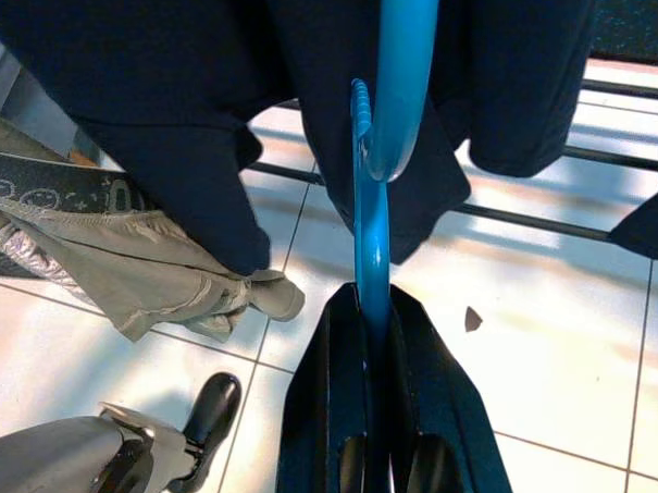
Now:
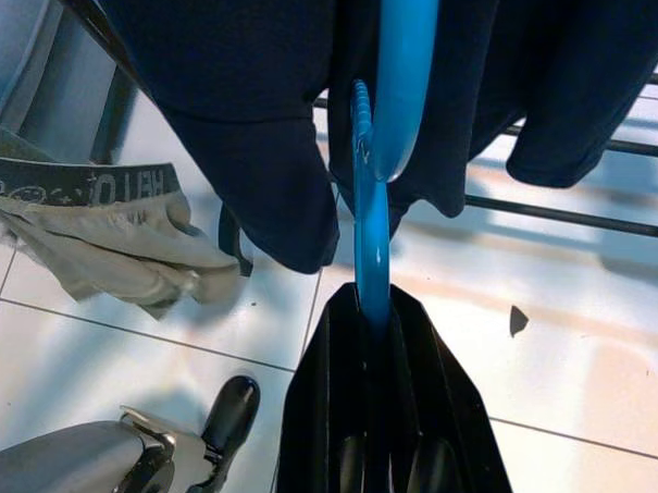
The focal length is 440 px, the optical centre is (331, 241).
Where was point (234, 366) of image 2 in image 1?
[216, 363]
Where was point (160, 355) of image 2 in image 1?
[150, 353]
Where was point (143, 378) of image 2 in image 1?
[134, 375]
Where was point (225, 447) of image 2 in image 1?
[206, 442]
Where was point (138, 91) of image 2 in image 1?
hidden
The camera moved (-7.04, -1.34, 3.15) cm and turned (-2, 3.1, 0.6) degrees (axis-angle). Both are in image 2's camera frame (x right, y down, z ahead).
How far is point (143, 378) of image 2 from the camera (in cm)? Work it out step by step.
In image 1: (134, 375)
Lens distortion: small
Corrected for the turn = (134, 375) rotated by (2, -3.1, -0.6) degrees = (108, 364)
Shift in x = 108 - 143 = -35 px
Pixels from centre = 108 - 331 = -223 px
Depth = (focal length · move right - pixels from centre · move ahead) / shift = (440 · (-7.04) - (-223) · 3.15) / (-35) = (-3097.6 - (-702.45)) / (-35) = -2395.15 / (-35) = 68.4 cm
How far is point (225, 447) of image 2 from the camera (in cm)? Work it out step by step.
In image 1: (206, 442)
Lens distortion: small
Corrected for the turn = (206, 442) rotated by (2, -3.1, -0.6) degrees = (184, 428)
Shift in x = 184 - 225 = -41 px
Pixels from centre = 184 - 331 = -147 px
Depth = (focal length · move right - pixels from centre · move ahead) / shift = (440 · (-7.04) - (-147) · 3.15) / (-41) = (-3097.6 - (-463.05)) / (-41) = -2634.55 / (-41) = 64.3 cm
